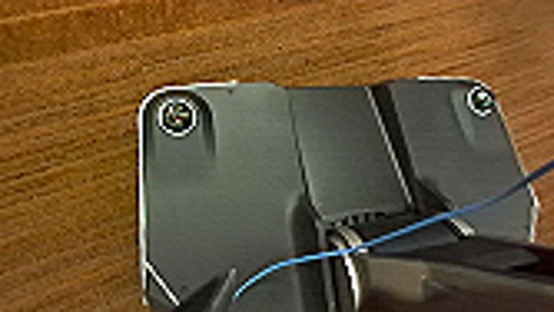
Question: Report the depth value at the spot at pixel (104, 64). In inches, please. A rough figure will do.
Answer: 28 inches.

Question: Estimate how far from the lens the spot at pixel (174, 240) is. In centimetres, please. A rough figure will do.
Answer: 40 centimetres.

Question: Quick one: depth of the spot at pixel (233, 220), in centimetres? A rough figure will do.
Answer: 42 centimetres.

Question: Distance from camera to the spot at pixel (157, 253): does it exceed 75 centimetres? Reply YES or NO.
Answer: NO.

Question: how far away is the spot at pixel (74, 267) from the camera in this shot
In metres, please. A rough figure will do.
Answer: 0.62 metres.

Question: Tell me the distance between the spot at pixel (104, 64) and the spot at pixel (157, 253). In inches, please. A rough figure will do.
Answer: 21 inches.

